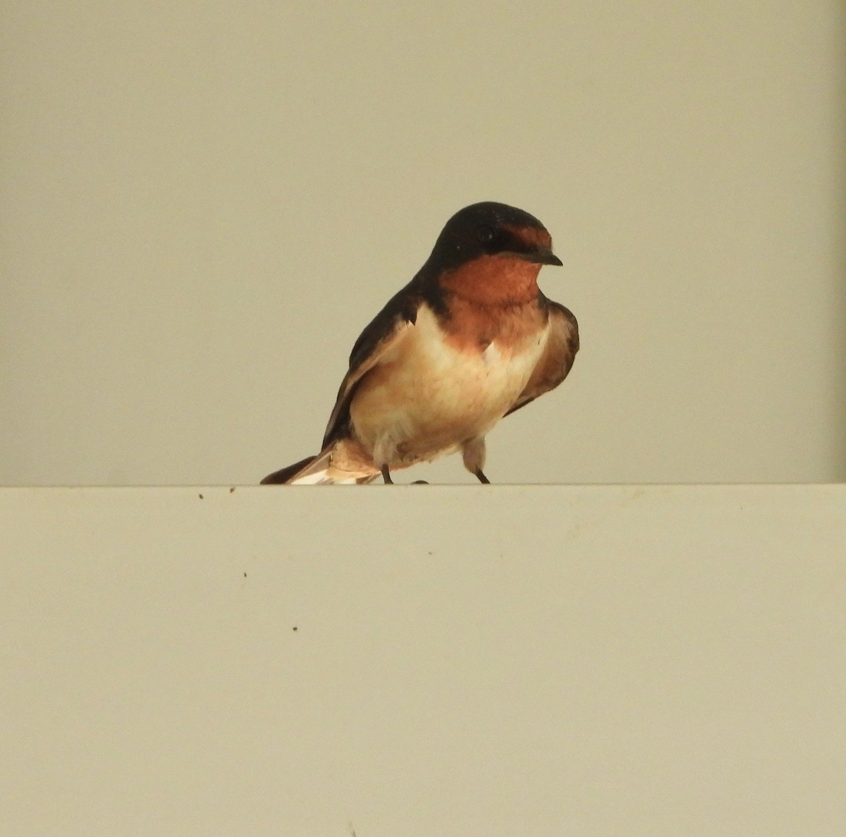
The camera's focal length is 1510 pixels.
distance the surface at (649, 689) to the bird at (447, 354): 13 centimetres.
distance the surface at (65, 680) to the surface at (244, 664): 4 centimetres.
the bird distance from viewpoint: 45 centimetres.
the surface at (649, 689) z distance from camera: 35 centimetres.
closer to camera (the surface at (487, 304) vs the surface at (244, 664)): The surface at (244, 664).
camera-to-surface at (65, 680) distance: 35 centimetres.
